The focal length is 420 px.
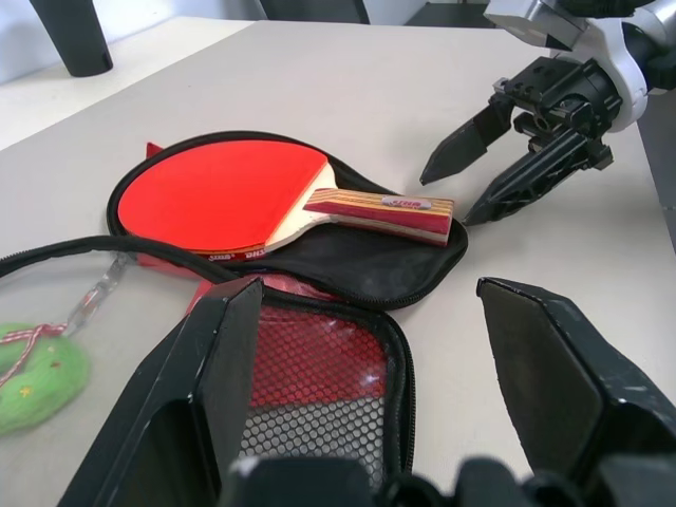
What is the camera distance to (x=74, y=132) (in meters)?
0.46

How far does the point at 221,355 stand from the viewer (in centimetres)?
6.9

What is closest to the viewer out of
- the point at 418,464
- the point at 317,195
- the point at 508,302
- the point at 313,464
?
the point at 313,464

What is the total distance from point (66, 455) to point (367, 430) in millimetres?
134

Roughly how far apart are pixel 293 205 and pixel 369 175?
0.262 ft

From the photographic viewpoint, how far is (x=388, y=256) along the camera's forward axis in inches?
10.11

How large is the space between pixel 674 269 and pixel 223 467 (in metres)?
0.28

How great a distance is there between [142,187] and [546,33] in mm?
302

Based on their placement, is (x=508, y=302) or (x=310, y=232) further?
(x=310, y=232)

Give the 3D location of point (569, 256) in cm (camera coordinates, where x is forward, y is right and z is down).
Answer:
(25.3, 14.3, 0.0)

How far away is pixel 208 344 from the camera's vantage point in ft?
0.22

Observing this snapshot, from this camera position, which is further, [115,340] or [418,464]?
[115,340]

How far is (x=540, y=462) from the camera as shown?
73mm

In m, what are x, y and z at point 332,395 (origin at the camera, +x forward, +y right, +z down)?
(0.193, -0.002, 0.064)

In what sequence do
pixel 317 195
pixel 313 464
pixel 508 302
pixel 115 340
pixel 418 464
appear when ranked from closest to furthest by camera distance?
pixel 313 464
pixel 508 302
pixel 418 464
pixel 115 340
pixel 317 195

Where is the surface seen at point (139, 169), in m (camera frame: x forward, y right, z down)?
(0.362, -0.170, -0.076)

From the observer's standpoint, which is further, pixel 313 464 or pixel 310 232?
pixel 310 232

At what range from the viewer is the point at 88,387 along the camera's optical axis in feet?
0.69

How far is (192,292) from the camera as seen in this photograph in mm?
255

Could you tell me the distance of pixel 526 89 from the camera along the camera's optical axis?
251 mm

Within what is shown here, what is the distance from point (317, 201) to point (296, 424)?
0.511 feet

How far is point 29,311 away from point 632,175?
425 millimetres

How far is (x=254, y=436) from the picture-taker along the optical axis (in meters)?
0.18
